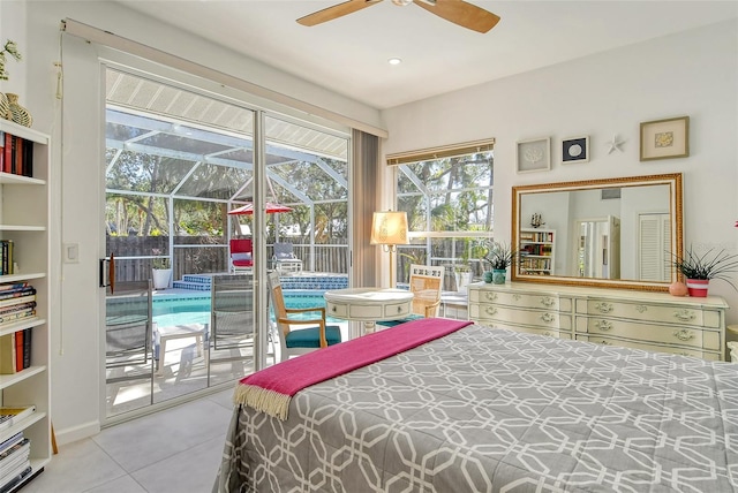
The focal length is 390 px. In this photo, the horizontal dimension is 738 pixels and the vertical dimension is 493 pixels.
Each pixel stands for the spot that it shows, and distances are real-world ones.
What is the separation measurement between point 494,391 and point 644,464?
52 centimetres

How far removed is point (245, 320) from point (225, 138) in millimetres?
1566

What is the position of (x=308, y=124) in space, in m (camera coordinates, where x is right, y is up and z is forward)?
(-0.61, 1.22, 3.95)

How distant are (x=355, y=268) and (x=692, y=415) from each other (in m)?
3.34

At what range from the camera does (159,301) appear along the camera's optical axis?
296cm

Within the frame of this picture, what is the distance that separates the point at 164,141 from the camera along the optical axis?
3.01 metres

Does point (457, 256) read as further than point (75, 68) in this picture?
Yes

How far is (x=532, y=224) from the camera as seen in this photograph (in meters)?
3.64

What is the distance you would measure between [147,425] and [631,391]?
2.80 metres

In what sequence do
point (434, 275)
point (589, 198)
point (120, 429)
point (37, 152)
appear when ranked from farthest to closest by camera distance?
point (434, 275) → point (589, 198) → point (120, 429) → point (37, 152)

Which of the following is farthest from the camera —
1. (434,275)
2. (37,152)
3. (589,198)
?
(434,275)

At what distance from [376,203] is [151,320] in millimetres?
2610

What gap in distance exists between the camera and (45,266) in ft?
6.87

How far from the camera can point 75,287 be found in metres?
2.44

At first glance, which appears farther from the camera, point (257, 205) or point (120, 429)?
point (257, 205)

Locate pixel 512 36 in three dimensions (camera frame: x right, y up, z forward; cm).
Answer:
(108, 158, 297)

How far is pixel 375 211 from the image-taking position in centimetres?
457

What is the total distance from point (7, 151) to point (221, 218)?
1.49m

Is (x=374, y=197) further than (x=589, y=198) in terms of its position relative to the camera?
Yes

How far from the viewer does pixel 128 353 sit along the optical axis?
2.79 metres

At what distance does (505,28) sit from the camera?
9.37 feet

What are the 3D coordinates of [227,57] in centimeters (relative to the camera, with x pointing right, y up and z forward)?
(-114, 152, 317)

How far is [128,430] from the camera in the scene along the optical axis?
2.57m
